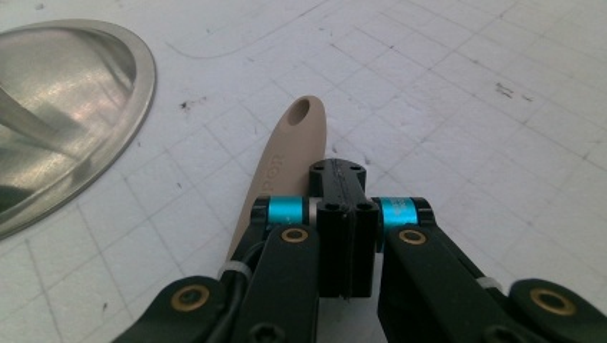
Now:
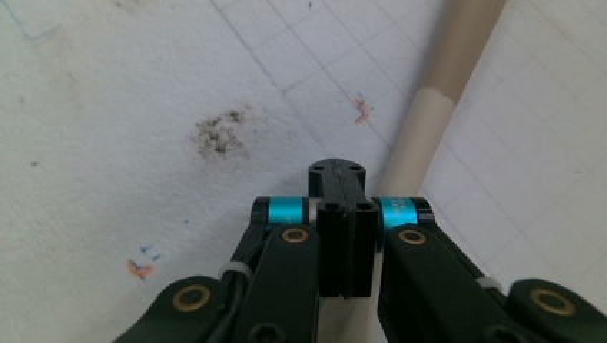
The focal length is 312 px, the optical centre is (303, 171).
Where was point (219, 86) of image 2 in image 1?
out of view
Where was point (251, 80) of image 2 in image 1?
out of view
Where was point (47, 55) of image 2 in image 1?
out of view
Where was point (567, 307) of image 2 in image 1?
on the gripper
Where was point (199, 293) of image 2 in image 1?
on the gripper
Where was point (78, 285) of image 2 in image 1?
out of view
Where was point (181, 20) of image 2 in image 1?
out of view
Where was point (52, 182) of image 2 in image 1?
out of view
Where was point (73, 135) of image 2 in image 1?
out of view
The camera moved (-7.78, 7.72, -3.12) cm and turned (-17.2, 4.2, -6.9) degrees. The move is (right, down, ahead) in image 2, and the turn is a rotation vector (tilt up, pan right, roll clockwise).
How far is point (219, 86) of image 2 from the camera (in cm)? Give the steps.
Same point in image 1: out of view, so can't triangulate
Estimated depth: about 12.2 cm
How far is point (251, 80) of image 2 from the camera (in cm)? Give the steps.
Same point in image 1: out of view, so can't triangulate
Estimated depth: about 12.3 cm
